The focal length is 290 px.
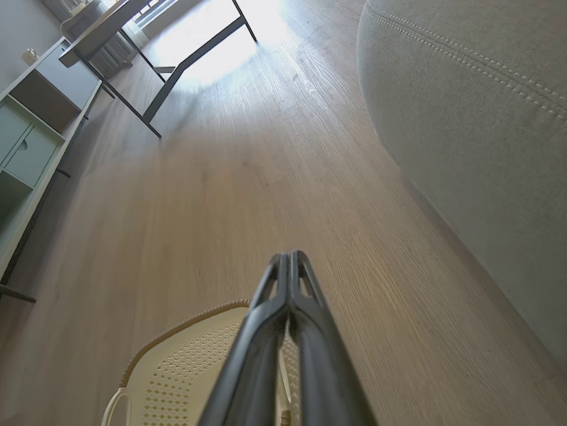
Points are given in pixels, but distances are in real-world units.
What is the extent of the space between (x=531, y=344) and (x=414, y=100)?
0.35m

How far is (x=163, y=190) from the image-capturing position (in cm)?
108.7

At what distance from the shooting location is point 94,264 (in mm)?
1043

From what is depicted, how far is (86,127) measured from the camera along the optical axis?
7.387 ft

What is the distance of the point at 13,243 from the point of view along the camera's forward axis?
1135mm

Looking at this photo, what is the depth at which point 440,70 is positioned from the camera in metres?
0.26

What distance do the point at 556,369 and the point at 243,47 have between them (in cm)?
163.8

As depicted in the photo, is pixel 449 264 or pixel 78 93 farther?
pixel 78 93

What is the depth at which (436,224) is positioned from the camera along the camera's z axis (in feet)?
1.69

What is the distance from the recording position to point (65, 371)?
0.80 meters

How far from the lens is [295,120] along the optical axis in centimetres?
91.0

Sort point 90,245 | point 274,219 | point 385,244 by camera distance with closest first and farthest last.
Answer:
point 385,244 → point 274,219 → point 90,245

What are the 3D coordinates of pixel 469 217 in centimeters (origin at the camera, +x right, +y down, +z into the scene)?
(19.8, 0.5, 30.6)

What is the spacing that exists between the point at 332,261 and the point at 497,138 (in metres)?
0.40

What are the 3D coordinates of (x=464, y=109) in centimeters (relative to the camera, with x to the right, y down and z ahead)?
(15.2, -8.7, 24.0)

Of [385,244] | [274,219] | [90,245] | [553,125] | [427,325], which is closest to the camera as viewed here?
[553,125]

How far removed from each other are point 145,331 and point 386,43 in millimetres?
785

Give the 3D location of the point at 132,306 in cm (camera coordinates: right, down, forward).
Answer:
(-41.7, 25.9, 80.9)

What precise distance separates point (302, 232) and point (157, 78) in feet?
6.09

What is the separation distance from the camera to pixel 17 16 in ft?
6.90

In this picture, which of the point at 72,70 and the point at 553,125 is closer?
the point at 553,125

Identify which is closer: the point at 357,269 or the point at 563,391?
the point at 563,391

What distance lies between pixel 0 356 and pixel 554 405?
5.209 feet
